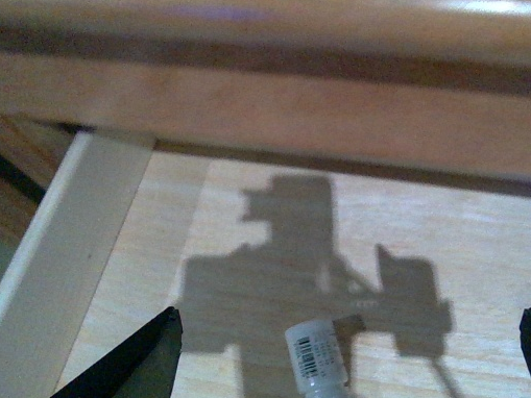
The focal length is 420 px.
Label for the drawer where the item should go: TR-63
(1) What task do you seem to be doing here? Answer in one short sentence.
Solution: I seem to be picking up or putting down a small item in an open drawer.
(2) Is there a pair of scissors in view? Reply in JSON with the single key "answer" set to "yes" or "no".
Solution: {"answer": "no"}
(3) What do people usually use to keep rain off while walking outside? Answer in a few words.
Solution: An umbrella or a raincoat
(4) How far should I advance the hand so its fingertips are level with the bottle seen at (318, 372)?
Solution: 8.5 centimeters.
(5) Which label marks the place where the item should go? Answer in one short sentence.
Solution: The item should go to the drawer labelled TR-63.
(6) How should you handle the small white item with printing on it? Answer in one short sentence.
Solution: Grip it gently around its sides so that you don't crush it.
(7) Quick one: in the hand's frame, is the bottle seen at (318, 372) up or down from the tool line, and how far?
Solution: Down 11.5 centimeters.
